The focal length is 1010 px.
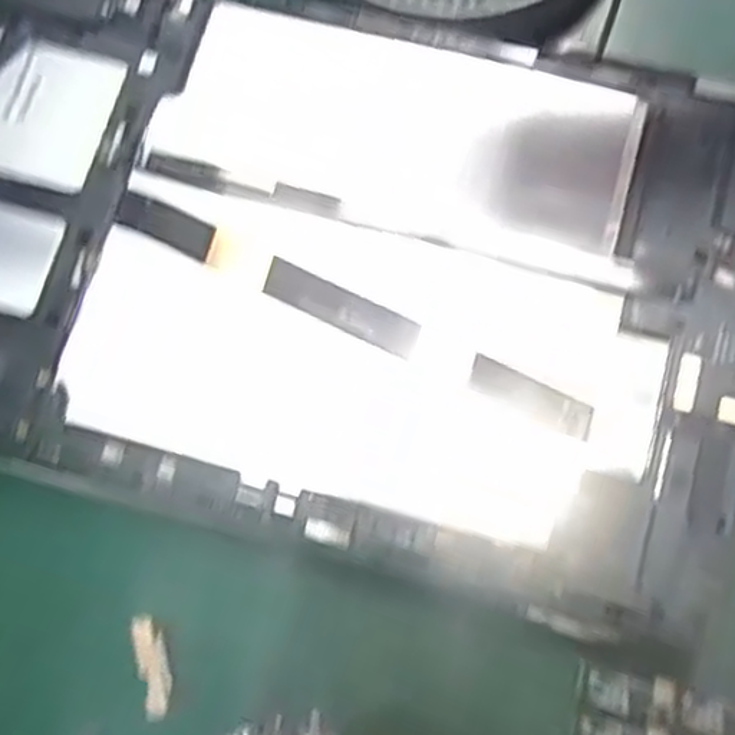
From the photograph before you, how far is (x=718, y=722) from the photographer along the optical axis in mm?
266

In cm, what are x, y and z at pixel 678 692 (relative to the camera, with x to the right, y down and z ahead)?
(8.2, 8.6, 26.9)

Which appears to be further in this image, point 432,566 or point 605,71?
point 605,71

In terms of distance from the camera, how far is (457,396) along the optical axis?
26.9cm

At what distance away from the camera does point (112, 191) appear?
0.944ft

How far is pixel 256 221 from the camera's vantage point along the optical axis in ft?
0.934

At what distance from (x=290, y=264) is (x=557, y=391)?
8.1cm

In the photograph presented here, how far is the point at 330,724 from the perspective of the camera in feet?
0.896

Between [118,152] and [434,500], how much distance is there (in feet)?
0.441

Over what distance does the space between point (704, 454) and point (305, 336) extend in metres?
0.111

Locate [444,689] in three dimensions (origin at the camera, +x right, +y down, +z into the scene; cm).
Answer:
(2.1, 8.6, 27.4)

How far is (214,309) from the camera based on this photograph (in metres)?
0.282

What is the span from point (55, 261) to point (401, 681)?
150 mm

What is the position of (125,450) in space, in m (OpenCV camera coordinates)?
(-0.064, 0.022, 0.269)

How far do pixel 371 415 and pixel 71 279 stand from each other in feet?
0.305

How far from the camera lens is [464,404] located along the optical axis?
26.8 cm

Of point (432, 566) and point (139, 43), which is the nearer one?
point (432, 566)

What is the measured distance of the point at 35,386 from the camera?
0.274 metres

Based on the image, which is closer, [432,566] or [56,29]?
[432,566]

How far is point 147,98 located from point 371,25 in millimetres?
70

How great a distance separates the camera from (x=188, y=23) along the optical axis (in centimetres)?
30.0
